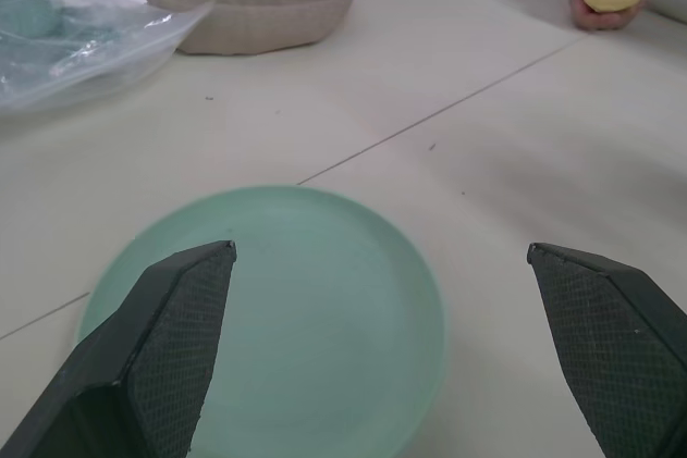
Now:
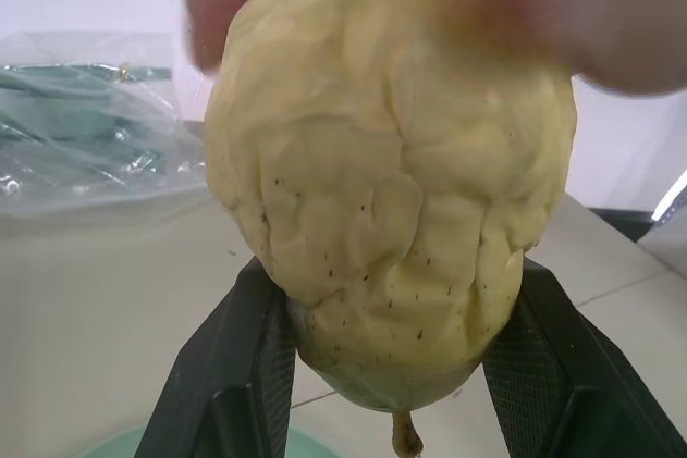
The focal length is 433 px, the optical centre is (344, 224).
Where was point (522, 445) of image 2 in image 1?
on the gripper
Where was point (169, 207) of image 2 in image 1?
[141, 72]
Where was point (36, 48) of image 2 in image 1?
out of view
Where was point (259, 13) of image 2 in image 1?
out of view
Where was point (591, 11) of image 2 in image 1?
out of view
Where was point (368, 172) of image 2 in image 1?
out of view
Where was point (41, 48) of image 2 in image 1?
out of view
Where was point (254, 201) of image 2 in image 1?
out of view
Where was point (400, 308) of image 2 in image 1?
out of view
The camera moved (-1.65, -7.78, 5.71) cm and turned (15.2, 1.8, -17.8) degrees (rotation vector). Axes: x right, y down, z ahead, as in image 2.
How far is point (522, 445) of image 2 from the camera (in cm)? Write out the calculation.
Same point in image 1: it moves with the camera, so can't triangulate
Depth by eye ≈ 6.8 cm
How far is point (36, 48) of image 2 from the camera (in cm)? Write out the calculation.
Same point in image 1: out of view, so can't triangulate
Depth by eye ≈ 41.8 cm
